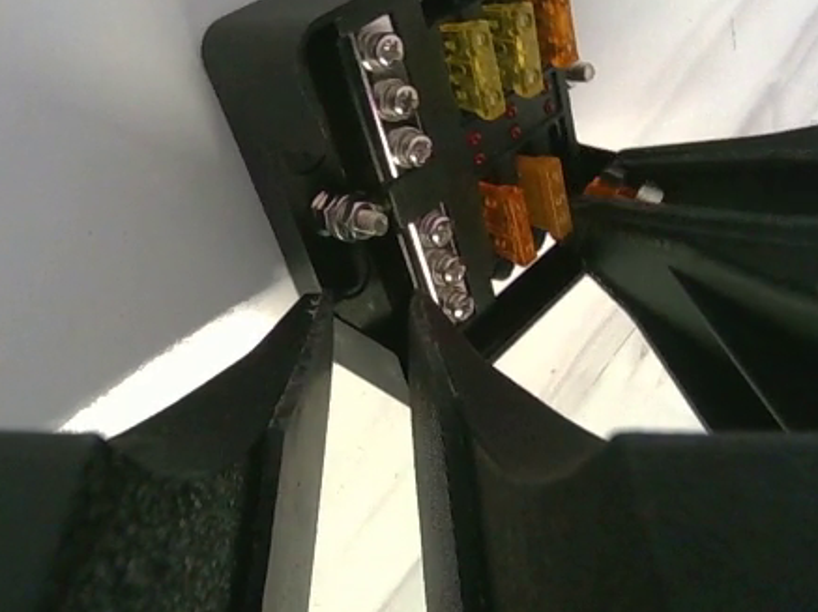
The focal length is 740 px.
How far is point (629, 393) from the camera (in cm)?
27.8
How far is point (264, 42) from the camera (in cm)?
12.5
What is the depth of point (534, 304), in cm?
17.2
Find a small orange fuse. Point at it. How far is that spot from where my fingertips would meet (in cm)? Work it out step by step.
Where the fingertips would meet: at (337, 301), depth ≈ 15.0 cm
Small orange fuse: at (541, 173), depth ≈ 16.4 cm
Ahead = object depth - fingertip depth = 16.4 - 15.0 = 1.4 cm
Right of the fingertips ≈ 4.5 cm
Down from the fingertips ≈ -2.7 cm
Straight-line distance = sqrt(ahead^2 + right^2 + down^2) = sqrt(1.4^2 + 4.5^2 + (-2.7)^2) = 5.4 cm
